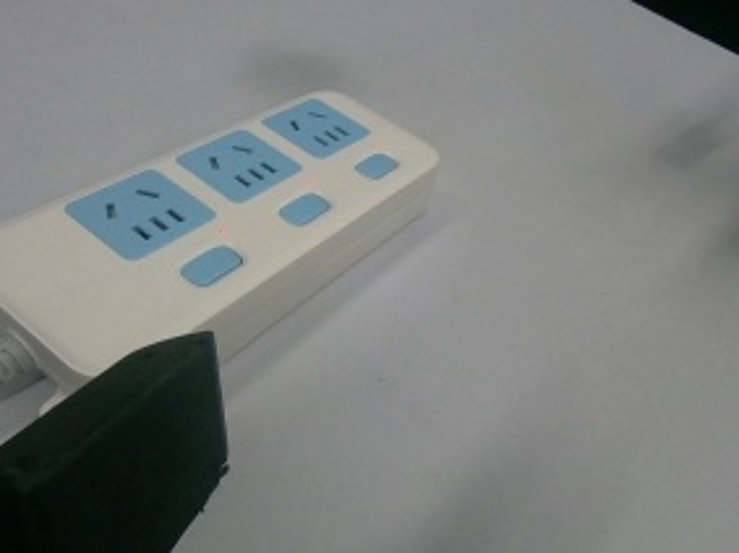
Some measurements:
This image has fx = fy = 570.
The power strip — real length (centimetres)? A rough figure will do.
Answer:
Looks like 16 cm.
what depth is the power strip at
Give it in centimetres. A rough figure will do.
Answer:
Close to 18 cm.
